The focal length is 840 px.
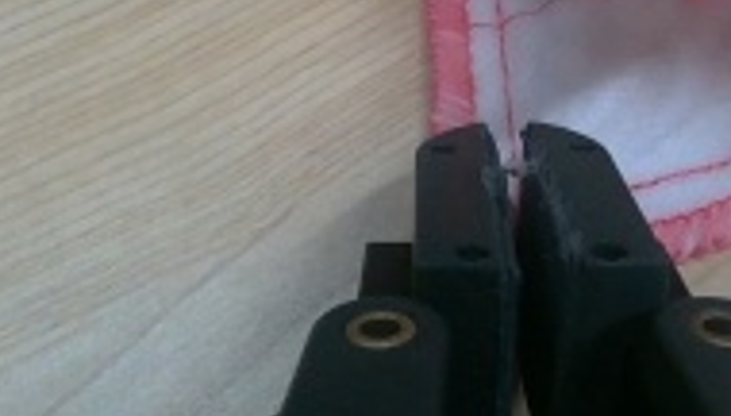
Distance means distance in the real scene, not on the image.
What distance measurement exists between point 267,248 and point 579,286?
2.19 inches

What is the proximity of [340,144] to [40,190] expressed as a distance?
4.5 cm

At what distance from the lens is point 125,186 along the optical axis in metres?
0.12

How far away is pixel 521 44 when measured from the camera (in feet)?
0.36

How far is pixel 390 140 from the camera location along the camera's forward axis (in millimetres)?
122

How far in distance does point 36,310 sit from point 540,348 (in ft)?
0.24

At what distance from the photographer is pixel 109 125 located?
0.426 feet

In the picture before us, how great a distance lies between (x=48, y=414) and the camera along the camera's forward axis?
0.11 meters

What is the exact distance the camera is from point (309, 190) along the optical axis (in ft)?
0.40

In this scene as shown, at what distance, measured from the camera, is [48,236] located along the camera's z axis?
0.404 ft

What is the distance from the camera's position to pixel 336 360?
6.7cm

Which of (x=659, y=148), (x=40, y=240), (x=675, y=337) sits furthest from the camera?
(x=40, y=240)

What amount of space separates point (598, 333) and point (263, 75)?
0.07 m

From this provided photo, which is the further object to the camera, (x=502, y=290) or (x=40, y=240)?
(x=40, y=240)

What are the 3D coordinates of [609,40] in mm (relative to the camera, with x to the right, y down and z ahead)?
(33, -22, 108)

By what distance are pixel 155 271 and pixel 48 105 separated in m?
0.04

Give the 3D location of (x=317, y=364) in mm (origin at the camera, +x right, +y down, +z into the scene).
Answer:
(-4, 12, 66)

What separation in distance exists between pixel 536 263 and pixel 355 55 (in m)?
0.06

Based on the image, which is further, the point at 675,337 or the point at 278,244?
the point at 278,244

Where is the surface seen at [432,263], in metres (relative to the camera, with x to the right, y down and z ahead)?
(0.006, 0.005, 0.074)

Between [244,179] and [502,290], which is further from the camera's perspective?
[244,179]

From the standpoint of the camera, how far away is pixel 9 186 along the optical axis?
12.7 cm

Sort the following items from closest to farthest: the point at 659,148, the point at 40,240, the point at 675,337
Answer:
the point at 675,337 < the point at 659,148 < the point at 40,240
